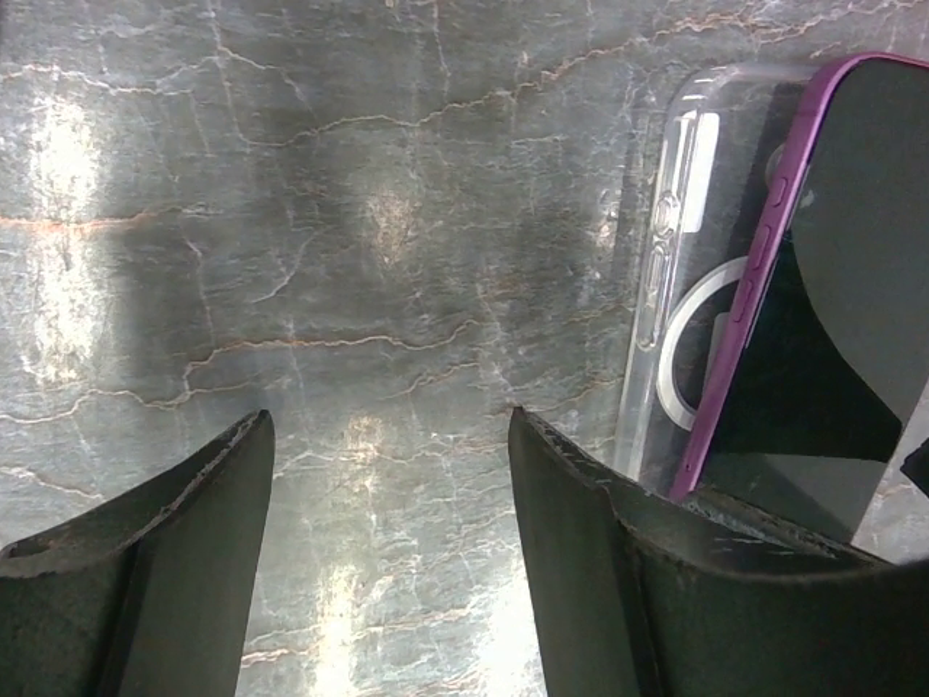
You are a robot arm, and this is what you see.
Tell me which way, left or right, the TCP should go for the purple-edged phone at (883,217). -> right
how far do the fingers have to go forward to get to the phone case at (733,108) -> 6.9 cm
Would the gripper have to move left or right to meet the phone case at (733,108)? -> right
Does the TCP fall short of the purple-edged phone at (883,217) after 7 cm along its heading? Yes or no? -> no
